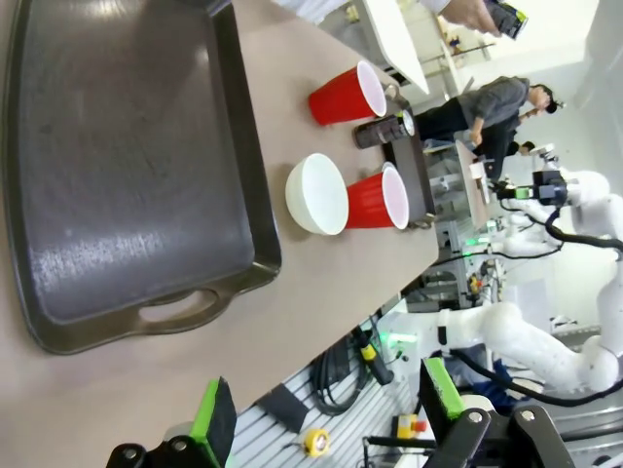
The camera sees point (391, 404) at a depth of 101.2 centimeters.
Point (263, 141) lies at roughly 45.6 centimeters from the camera.
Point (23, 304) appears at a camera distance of 19.5 centimeters.
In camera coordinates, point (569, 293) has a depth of 326.2 centimeters.
